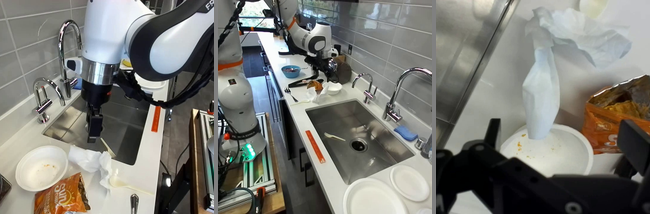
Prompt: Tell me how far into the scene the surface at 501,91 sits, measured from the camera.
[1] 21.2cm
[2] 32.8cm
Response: [2] 32.8cm

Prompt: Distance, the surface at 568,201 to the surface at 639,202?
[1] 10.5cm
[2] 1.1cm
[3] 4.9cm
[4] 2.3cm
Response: [4] 2.3cm

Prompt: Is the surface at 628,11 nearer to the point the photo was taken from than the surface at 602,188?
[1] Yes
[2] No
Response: [2] No

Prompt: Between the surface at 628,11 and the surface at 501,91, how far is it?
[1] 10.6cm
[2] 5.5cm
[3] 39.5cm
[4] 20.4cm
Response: [4] 20.4cm

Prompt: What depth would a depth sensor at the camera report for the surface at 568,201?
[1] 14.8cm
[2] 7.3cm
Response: [2] 7.3cm

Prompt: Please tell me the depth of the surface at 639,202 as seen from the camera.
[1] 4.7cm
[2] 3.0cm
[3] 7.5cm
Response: [3] 7.5cm

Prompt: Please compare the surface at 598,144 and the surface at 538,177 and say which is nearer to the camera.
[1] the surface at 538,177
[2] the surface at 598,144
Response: [1] the surface at 538,177

